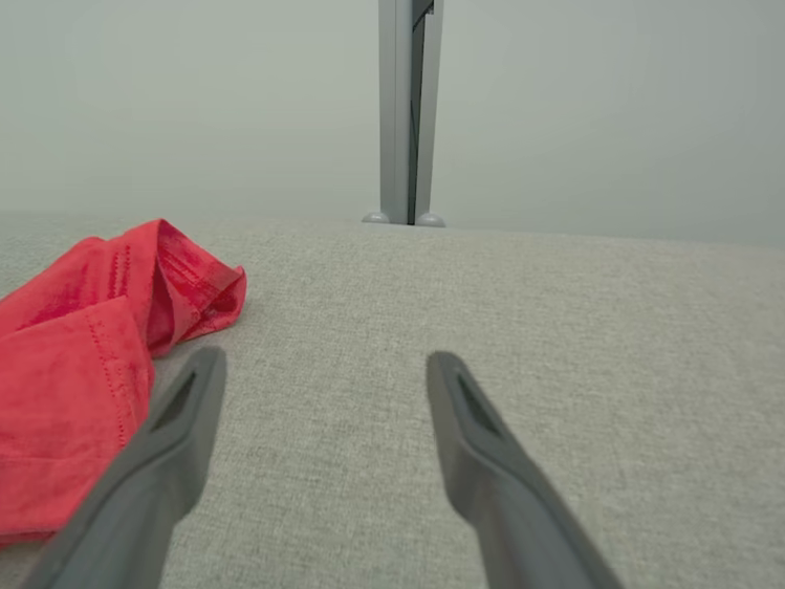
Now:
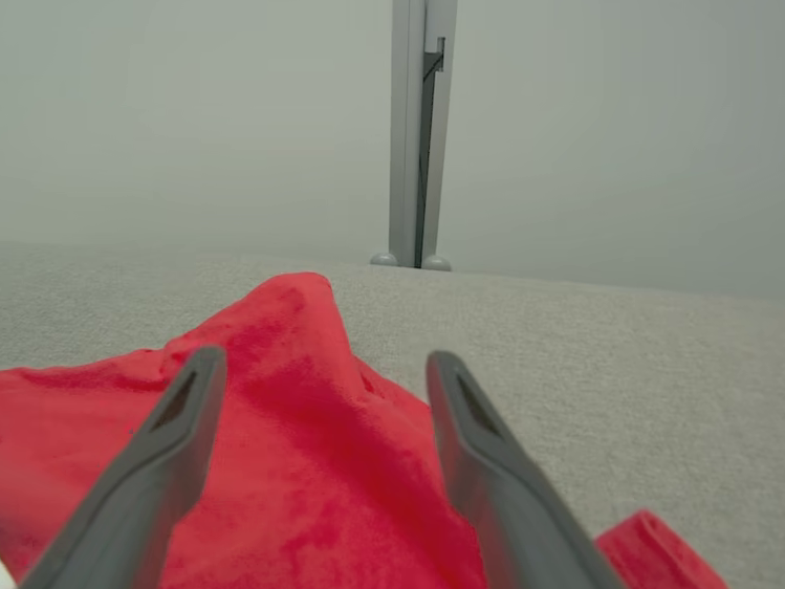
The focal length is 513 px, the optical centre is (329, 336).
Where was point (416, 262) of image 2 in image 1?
[409, 218]
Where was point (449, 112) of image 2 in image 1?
[440, 60]
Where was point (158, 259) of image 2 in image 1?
[135, 222]
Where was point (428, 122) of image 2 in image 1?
[418, 71]
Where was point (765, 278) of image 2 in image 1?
[770, 230]
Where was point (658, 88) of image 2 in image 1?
[662, 28]
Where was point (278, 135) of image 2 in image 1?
[260, 90]
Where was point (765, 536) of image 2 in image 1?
[784, 497]
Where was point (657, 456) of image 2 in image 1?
[666, 415]
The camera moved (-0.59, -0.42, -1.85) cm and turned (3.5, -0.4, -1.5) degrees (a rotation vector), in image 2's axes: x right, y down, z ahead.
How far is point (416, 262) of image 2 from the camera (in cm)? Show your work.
Same point in image 1: (409, 218)
Lens distortion: small
With the camera's turn undone = (409, 218) rotated by (-3.5, 0.4, 1.5) degrees = (414, 253)
Shift in y = 253 − 262 = -9 px, too small to triangulate
Depth by eye ≈ 70.4 cm
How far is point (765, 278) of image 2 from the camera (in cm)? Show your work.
Same point in image 1: (770, 230)
Lens distortion: too large to triangulate
Depth by eye ≈ 57.1 cm
